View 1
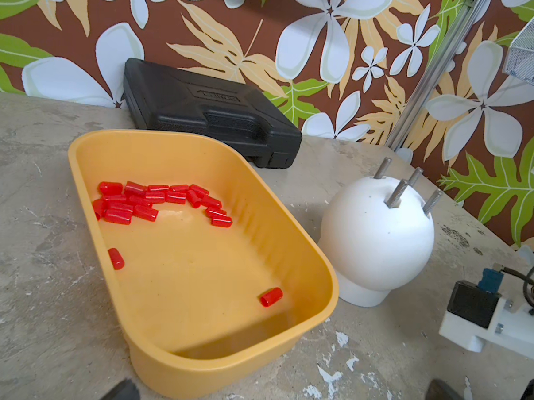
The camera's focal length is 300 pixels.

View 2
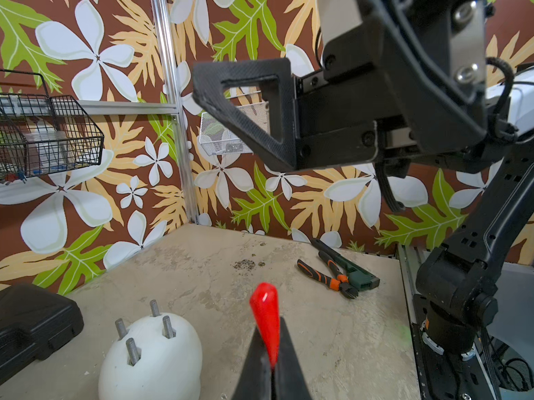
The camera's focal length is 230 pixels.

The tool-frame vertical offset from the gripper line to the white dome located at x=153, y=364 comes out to 17.8 centimetres down.
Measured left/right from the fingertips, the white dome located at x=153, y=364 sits 13.2 centimetres left.
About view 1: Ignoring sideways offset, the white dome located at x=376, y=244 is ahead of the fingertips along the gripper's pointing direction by 17.9 centimetres.
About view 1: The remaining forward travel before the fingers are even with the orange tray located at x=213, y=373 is 4.7 centimetres.
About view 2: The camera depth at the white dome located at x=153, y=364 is 25.4 centimetres.
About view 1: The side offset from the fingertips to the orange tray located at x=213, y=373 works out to 3.9 centimetres left.
